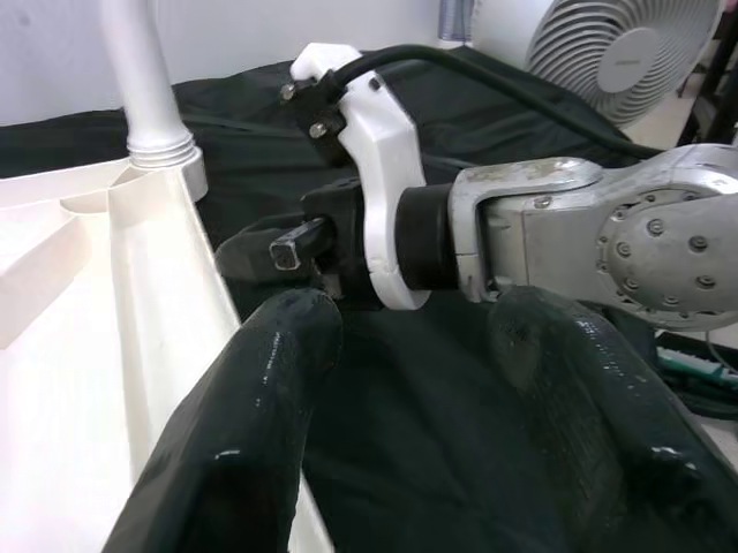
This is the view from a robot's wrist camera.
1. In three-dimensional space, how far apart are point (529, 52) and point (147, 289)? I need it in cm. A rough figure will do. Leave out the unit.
49
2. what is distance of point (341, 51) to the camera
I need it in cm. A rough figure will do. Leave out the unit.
18
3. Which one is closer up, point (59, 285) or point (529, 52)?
point (59, 285)
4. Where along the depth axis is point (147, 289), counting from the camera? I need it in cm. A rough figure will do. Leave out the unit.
26
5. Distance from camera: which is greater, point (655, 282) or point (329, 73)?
point (329, 73)
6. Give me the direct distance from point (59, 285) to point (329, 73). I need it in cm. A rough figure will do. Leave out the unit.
22
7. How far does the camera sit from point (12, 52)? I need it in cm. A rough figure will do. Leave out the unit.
46
